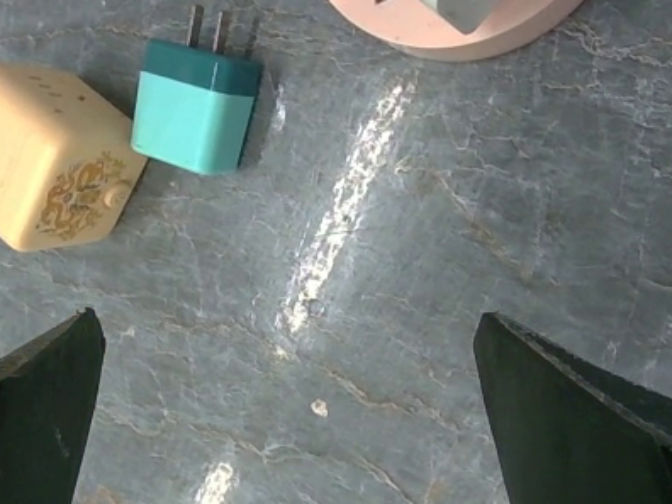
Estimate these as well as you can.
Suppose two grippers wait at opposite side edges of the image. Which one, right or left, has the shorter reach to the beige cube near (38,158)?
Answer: Left
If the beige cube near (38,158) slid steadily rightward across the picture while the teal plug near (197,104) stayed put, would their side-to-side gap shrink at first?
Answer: Yes
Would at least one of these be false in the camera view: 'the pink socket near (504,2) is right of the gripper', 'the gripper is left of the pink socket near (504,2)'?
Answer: No
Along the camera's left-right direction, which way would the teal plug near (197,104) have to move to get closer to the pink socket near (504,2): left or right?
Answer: Right
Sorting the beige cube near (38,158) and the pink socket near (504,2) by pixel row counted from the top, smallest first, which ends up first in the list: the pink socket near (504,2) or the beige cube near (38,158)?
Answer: The pink socket
